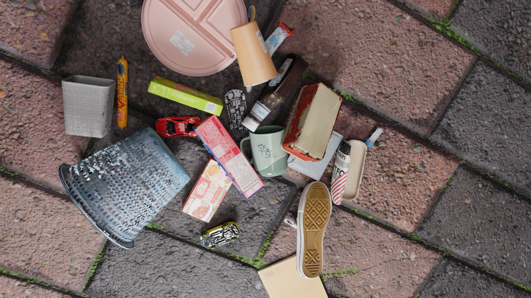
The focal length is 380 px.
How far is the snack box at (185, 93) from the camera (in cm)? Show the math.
Opposite edges: (149, 82), (222, 108)
True size ≈ 16.8 cm
Size in pixels = √((222 − 149)² + (108 − 82)²) = 77 px
Depth = focal length × true size / size in pixels = 380 × 16.8 / 77 = 82.9 cm
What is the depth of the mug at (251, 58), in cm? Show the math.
Opposite edges: (241, 25), (263, 83)
True size ≈ 13.3 cm
Size in pixels = √((263 − 241)² + (83 − 25)²) = 62 px
Depth = focal length × true size / size in pixels = 380 × 13.3 / 62 = 81.5 cm
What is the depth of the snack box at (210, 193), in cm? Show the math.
Opposite edges: (218, 163), (188, 215)
True size ≈ 14.5 cm
Size in pixels = √((218 − 188)² + (215 − 163)²) = 60 px
Depth = focal length × true size / size in pixels = 380 × 14.5 / 60 = 91.8 cm
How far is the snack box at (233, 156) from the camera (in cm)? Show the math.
Opposite edges: (202, 120), (254, 193)
True size ≈ 20.7 cm
Size in pixels = √((254 − 202)² + (193 − 120)²) = 90 px
Depth = focal length × true size / size in pixels = 380 × 20.7 / 90 = 87.4 cm
